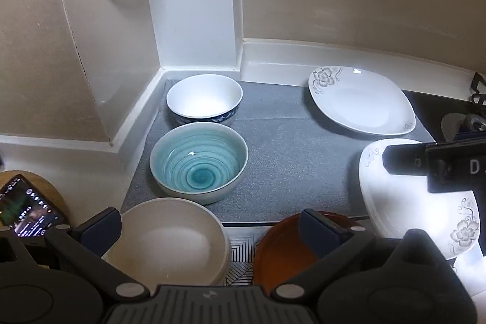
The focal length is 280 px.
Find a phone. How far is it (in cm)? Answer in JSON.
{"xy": [21, 207], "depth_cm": 32.0}
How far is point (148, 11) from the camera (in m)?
0.438
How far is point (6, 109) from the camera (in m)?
0.363
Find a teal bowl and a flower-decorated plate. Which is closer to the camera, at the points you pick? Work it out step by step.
Teal bowl: at (199, 161), depth ≈ 38.4 cm
Flower-decorated plate: at (360, 99), depth ≈ 47.8 cm
Depths: 38.4 < 47.8
Closer: teal bowl
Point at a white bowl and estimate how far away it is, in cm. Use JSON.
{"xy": [170, 242], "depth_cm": 28.9}
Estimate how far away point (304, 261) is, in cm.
26.5
